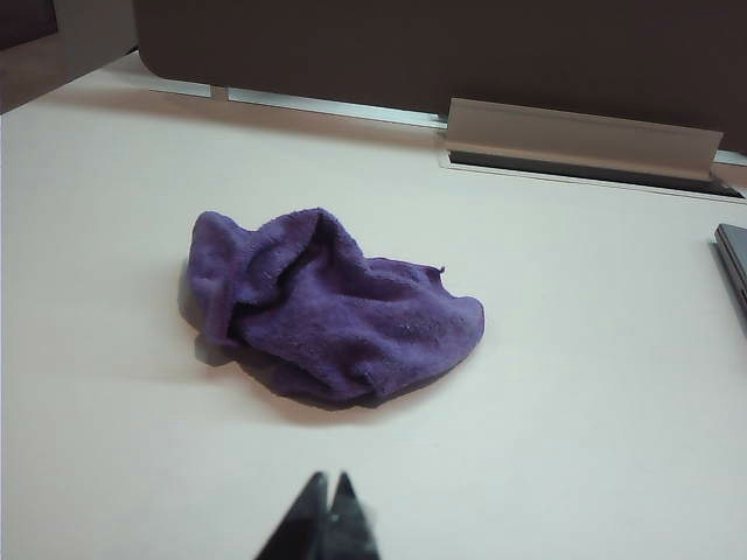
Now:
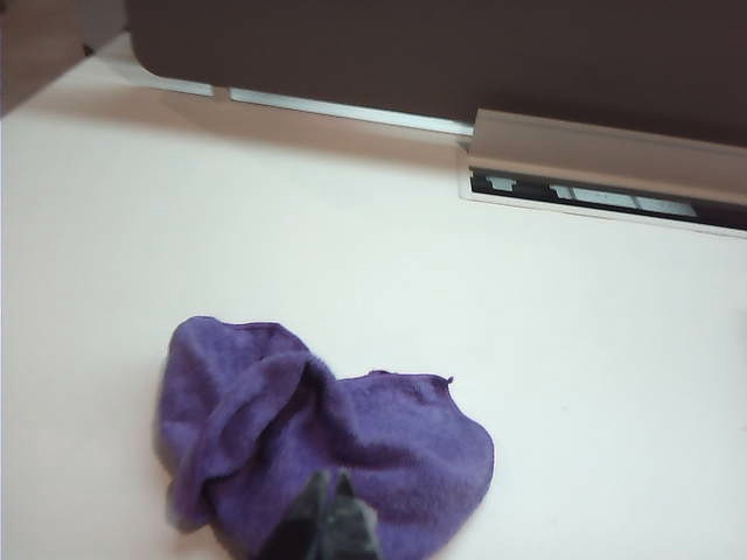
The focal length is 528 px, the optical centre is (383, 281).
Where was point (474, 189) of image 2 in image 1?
[452, 161]
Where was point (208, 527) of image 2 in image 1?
[235, 362]
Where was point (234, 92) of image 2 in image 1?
[232, 93]
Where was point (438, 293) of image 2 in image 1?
[426, 224]
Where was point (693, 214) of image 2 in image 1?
[648, 181]
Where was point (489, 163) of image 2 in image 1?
[464, 146]
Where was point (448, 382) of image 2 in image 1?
[440, 272]
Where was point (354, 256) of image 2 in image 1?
[349, 200]
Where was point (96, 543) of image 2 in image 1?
[132, 372]
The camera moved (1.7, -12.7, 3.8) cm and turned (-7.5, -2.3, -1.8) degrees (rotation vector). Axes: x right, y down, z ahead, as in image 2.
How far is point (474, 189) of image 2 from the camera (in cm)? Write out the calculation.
Same point in image 1: (452, 161)
Lens distortion: small
Corrected for the turn = (452, 161) rotated by (7.5, 2.3, 1.8) degrees = (482, 87)
Shift in y = 87 - 189 = -102 px
Pixels from centre = 87 - 281 = -194 px
Depth = (focal length · move down - pixels from centre · move ahead) / shift = (528 · (-12.7) - (-194) · 3.8) / (-102) = (-6705.6 - (-737.2)) / (-102) = -5968.4 / (-102) = 58.5 cm
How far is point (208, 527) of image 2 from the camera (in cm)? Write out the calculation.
Same point in image 1: (235, 362)
Lens distortion: small
Corrected for the turn = (235, 362) rotated by (7.5, 2.3, 1.8) degrees = (258, 288)
Shift in y = 288 - 527 = -239 px
Pixels from centre = 288 - 281 = 7 px
Depth = (focal length · move down - pixels from centre · move ahead) / shift = (528 · (-12.7) - 7 · 3.8) / (-239) = (-6705.6 - 26.6) / (-239) = -6732.2 / (-239) = 28.2 cm
